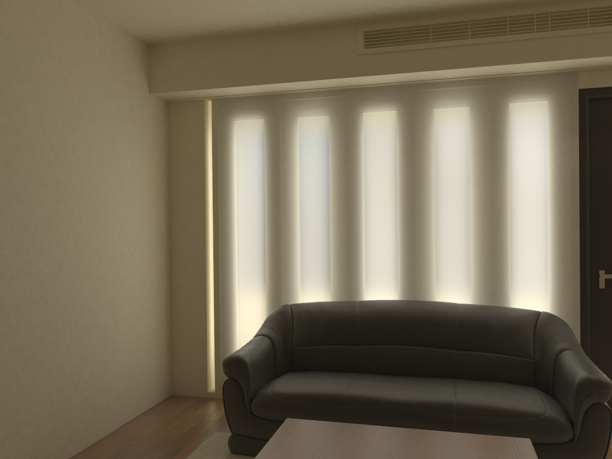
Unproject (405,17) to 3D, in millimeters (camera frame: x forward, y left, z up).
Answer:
(3851, -723, 1544)

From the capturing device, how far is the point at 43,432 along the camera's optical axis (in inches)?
127

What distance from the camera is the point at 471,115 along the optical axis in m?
4.03

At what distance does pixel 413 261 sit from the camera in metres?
4.15

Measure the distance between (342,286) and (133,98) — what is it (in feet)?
7.34

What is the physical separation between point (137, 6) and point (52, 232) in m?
1.63

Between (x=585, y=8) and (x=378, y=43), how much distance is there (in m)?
1.44

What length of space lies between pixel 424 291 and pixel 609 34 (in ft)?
7.16

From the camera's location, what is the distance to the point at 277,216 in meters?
4.43

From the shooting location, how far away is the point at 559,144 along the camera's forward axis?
3.88 m

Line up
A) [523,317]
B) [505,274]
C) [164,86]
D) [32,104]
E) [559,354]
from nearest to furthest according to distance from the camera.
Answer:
[32,104] → [559,354] → [523,317] → [505,274] → [164,86]

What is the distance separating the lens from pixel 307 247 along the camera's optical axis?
14.3 feet

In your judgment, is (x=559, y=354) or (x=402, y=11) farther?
(x=402, y=11)

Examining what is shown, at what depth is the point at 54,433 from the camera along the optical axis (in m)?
3.30

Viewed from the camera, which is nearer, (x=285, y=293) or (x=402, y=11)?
(x=402, y=11)

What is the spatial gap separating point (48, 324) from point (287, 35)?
8.77 ft

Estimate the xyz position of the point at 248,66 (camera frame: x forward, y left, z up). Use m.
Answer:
(4.19, 0.46, 1.29)

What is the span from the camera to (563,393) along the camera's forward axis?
314 centimetres

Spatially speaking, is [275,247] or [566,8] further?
[275,247]

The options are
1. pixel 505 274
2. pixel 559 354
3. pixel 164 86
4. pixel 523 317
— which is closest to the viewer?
pixel 559 354

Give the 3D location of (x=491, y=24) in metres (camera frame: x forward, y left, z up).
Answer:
(3.72, -1.30, 1.44)

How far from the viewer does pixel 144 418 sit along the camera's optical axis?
4.13 m

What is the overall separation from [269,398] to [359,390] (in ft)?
1.88
